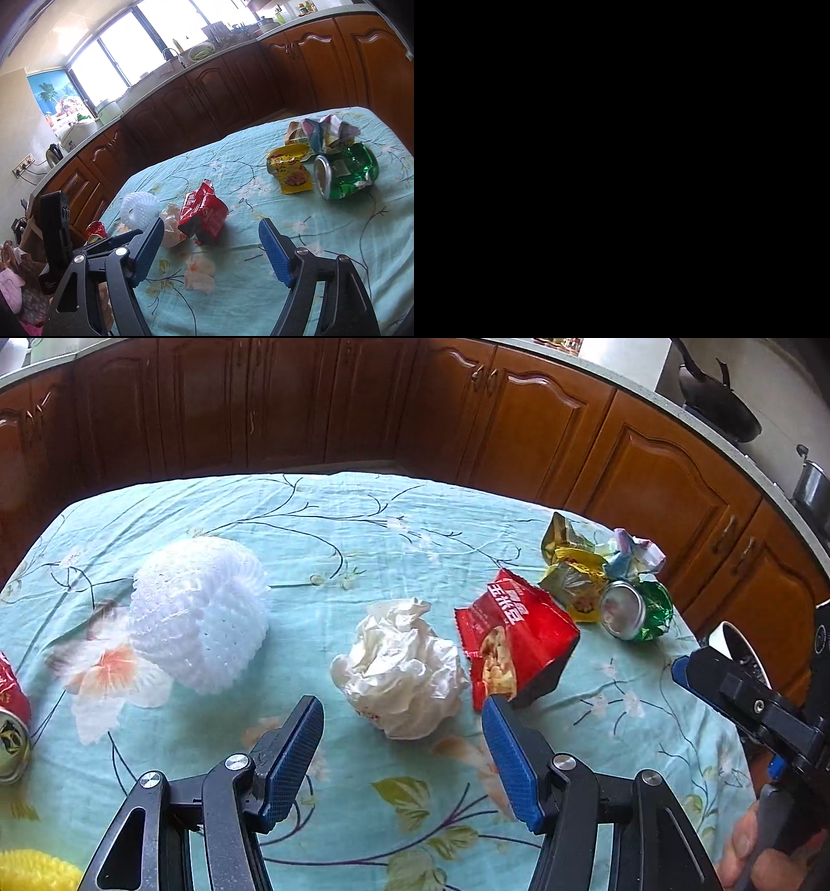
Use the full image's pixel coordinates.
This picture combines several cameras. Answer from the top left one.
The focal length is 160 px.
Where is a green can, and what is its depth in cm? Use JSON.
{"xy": [344, 176], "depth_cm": 13.4}
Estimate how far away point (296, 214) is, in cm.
16.6
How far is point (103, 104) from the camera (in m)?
1.278
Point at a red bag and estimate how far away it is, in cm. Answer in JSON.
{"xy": [204, 214], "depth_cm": 17.1}
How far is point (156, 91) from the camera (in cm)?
117.7
